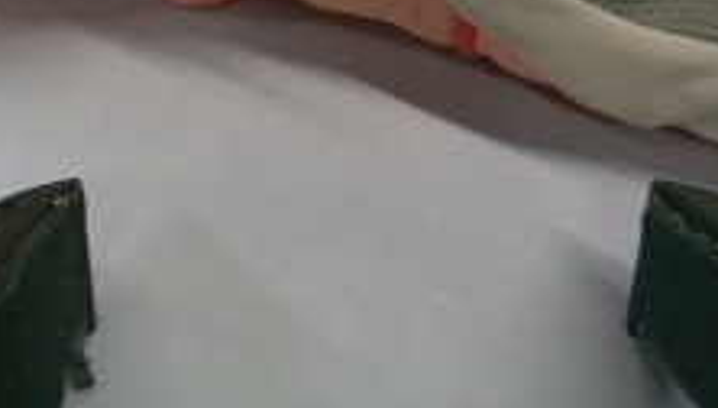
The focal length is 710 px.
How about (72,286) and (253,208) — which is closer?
(72,286)

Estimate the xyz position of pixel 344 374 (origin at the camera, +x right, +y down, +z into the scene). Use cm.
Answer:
(-0.3, 2.7, 11.2)

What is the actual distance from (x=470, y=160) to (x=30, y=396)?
87mm

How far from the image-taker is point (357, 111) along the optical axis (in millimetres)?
135

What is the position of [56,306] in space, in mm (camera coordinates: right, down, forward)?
(-35, 12, 78)

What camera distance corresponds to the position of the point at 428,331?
11.7 cm

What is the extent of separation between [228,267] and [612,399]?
65mm

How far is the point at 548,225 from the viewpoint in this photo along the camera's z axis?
0.420 feet

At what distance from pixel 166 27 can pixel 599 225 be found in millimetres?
91

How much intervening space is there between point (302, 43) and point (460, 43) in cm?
3.1

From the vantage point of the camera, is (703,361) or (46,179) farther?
(46,179)

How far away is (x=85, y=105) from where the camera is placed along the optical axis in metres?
0.128

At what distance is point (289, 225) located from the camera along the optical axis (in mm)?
122

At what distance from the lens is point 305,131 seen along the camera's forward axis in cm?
13.1

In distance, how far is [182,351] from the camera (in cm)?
11.0

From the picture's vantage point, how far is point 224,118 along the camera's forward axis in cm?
13.1

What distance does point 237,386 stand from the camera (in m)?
0.109

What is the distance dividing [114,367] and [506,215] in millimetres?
71

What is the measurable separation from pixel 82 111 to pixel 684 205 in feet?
0.330

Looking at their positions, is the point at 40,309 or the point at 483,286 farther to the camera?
the point at 483,286

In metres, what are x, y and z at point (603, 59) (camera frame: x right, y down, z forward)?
(0.040, -0.024, 0.120)
